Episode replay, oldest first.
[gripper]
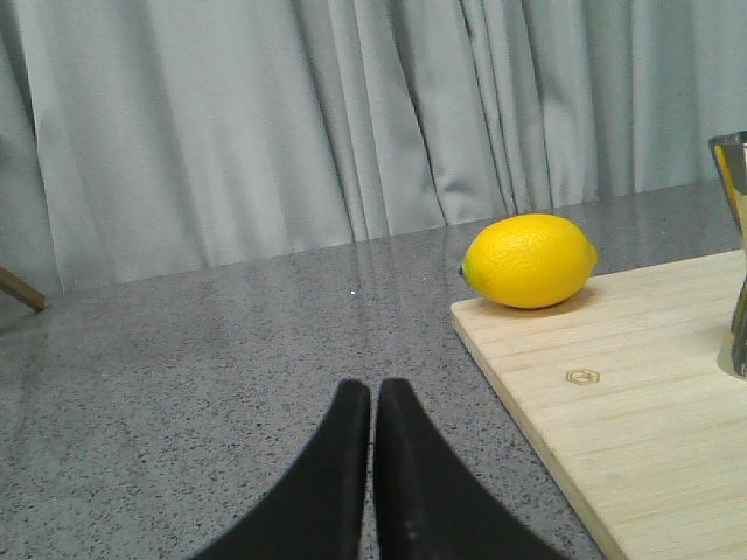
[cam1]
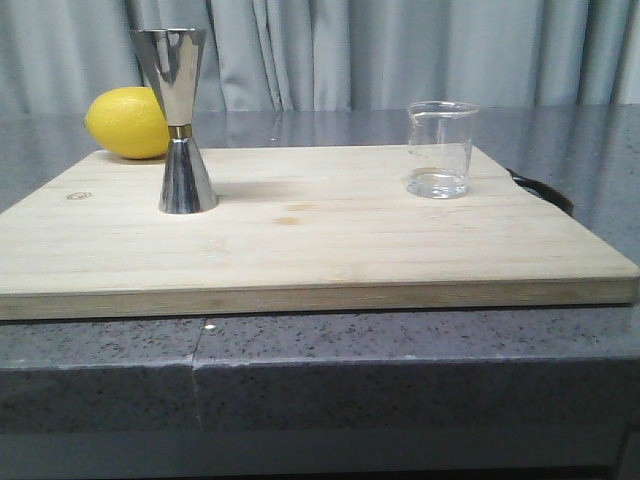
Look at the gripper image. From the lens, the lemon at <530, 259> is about 373mm away.
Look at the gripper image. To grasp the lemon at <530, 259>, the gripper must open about 90mm.
